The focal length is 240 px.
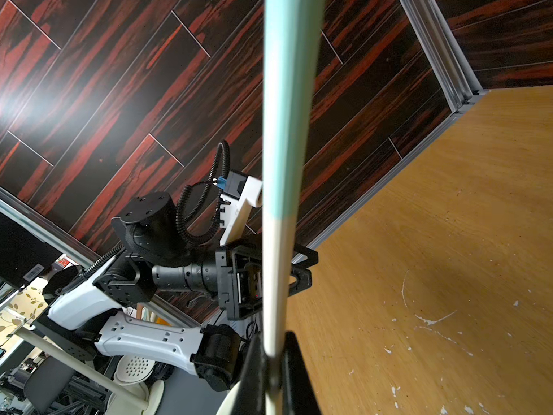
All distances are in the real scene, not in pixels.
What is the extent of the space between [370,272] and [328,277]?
0.103 metres

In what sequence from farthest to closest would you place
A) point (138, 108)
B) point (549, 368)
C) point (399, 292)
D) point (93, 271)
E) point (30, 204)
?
point (30, 204)
point (138, 108)
point (399, 292)
point (93, 271)
point (549, 368)

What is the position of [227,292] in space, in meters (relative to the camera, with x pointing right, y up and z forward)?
(-0.052, -0.084, 0.254)

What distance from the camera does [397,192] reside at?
1.902ft

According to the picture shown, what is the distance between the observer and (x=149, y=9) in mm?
504

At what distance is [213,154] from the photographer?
0.629m

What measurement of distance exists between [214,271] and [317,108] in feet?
1.634

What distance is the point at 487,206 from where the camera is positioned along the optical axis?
1.353 ft

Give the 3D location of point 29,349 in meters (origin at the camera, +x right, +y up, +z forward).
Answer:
(-0.731, -0.389, 0.676)

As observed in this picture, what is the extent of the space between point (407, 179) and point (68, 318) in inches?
28.31

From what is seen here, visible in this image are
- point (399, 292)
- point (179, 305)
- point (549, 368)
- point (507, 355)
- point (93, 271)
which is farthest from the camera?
point (179, 305)

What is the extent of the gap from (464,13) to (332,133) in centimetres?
33.7

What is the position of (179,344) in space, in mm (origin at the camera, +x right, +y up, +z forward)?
(-175, -229, 424)

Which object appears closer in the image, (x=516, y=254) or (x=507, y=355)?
(x=507, y=355)

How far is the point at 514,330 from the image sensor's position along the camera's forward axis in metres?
0.293

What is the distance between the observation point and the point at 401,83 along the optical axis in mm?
640

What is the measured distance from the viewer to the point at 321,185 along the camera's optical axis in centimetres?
71.0

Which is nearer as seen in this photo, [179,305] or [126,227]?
[126,227]

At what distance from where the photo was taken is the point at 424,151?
60.9 cm

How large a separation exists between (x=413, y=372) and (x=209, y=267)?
0.302 m

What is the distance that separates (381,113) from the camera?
2.162 feet

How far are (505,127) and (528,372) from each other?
0.417 meters

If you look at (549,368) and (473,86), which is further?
(473,86)
